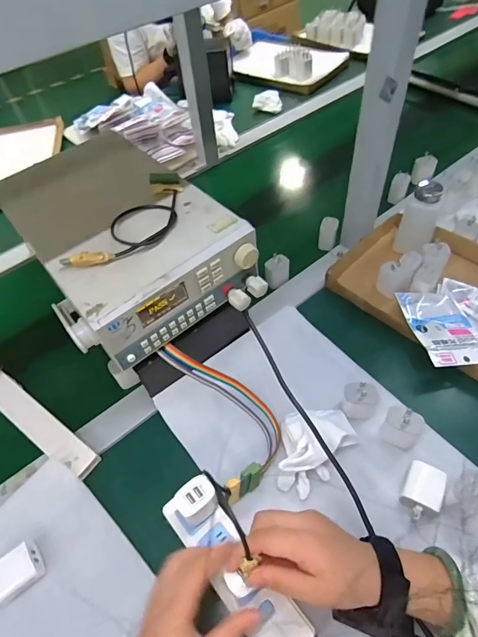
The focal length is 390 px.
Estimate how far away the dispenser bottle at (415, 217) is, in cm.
63.5
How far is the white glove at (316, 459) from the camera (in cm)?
48.0
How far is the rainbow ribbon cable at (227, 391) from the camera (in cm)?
50.2
